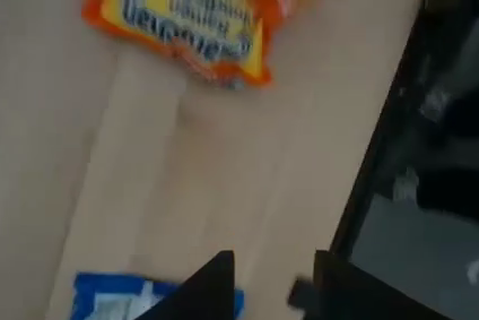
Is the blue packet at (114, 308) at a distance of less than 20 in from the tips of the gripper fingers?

Yes

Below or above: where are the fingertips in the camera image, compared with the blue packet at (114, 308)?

Above

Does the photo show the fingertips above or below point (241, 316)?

Above

